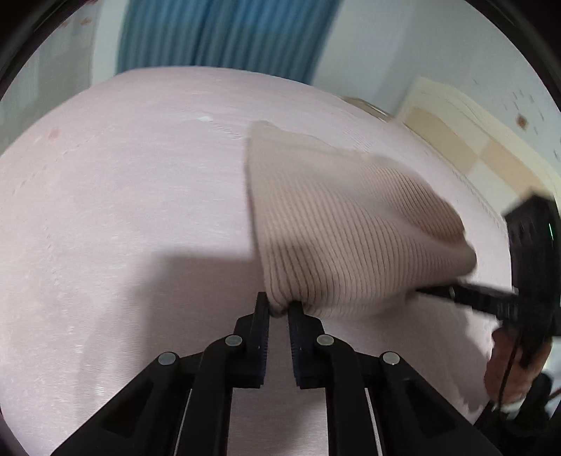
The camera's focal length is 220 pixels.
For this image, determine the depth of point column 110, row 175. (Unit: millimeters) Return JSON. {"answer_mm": 206}
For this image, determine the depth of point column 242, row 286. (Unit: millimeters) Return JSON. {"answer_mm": 166}
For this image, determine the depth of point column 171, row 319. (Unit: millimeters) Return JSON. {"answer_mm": 133}
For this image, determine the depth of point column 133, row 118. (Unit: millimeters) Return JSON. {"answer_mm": 322}
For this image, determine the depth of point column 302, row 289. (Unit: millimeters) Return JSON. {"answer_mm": 115}
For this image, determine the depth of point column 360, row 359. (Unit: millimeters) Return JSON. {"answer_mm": 67}
